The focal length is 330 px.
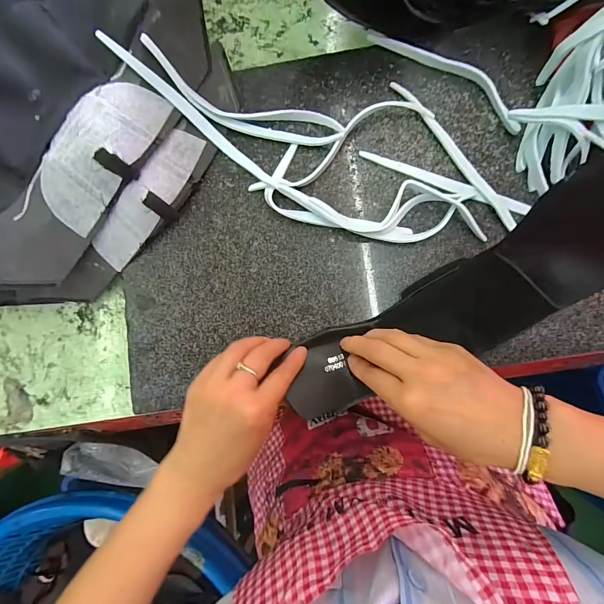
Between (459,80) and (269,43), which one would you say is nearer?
(459,80)

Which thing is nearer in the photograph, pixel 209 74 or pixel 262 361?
pixel 262 361

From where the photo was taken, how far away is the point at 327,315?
0.32 metres

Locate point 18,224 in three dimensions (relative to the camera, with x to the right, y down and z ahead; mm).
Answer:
(-250, -69, 289)

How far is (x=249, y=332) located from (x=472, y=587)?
9.42 inches

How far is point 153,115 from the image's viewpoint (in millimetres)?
304

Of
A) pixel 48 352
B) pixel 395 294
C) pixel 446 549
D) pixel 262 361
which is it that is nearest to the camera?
pixel 446 549

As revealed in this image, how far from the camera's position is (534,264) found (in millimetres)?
226

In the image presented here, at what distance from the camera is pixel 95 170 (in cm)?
27.8

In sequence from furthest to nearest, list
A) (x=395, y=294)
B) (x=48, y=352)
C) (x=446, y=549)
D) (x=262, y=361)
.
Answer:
(x=48, y=352) → (x=395, y=294) → (x=262, y=361) → (x=446, y=549)

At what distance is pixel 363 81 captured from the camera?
0.34 meters

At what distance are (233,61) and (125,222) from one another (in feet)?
0.77

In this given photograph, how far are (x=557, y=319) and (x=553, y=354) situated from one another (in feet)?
0.11

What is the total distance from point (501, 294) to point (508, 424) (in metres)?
0.10

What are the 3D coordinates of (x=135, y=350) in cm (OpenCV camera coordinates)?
(-16.4, 4.8, 32.4)

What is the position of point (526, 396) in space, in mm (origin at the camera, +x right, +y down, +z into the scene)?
(153, 64, 223)

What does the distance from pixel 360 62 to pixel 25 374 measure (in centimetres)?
48.8

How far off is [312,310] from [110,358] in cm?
22.8

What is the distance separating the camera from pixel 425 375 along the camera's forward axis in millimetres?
231

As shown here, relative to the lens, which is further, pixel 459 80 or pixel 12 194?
pixel 459 80

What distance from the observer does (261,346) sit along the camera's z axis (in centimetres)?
28.0

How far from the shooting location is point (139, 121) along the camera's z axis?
29.5 cm

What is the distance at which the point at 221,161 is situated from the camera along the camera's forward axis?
33.8 centimetres
